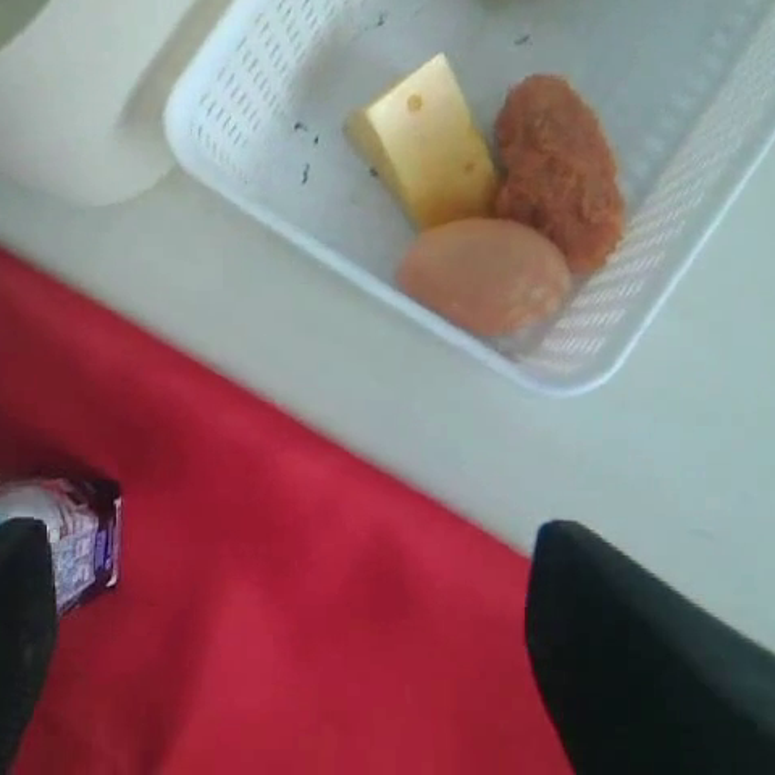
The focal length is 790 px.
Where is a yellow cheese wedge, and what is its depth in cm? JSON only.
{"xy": [418, 138], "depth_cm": 27.3}
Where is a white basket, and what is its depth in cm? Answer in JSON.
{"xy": [691, 81], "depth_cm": 29.6}
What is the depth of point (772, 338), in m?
0.289
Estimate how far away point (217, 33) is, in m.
0.228
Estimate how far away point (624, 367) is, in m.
0.293
